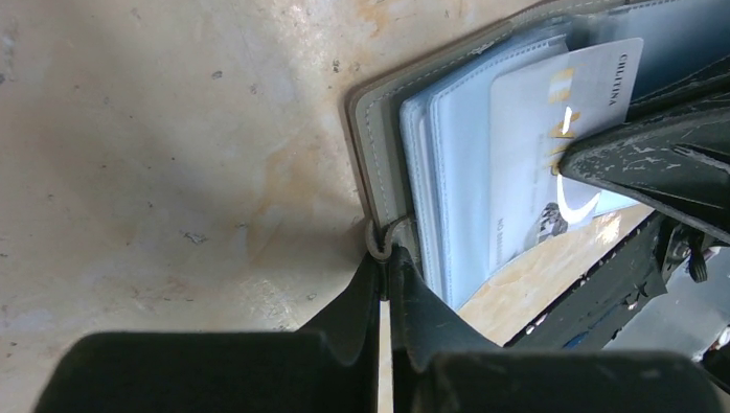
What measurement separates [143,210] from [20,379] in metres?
0.048

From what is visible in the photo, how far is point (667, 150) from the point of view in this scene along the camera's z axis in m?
0.148

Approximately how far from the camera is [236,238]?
0.391 ft

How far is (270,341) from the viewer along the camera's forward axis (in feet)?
0.118

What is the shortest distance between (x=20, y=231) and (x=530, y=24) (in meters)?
0.139

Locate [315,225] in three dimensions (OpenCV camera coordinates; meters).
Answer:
(-0.014, 0.005, 0.132)

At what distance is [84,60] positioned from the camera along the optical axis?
82mm

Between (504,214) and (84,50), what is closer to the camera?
(84,50)

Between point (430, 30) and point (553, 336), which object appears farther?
point (553, 336)

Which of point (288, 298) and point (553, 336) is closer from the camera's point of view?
point (288, 298)

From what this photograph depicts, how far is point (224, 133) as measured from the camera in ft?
0.339

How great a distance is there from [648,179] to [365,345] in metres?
0.137

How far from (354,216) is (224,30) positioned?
0.066 meters

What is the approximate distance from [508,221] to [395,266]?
0.063m

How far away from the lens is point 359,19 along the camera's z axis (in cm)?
10.7

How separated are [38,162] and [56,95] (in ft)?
0.044

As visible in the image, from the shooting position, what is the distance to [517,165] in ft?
0.500

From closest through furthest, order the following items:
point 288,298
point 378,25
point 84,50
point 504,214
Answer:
point 84,50, point 378,25, point 288,298, point 504,214

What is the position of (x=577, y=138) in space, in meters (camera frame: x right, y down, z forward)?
(0.077, -0.024, 0.158)

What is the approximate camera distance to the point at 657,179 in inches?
6.21

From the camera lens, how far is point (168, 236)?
0.108 m

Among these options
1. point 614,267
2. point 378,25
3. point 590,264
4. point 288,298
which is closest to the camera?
point 378,25

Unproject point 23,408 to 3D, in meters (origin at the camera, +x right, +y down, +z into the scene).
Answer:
(-0.080, 0.048, 0.110)
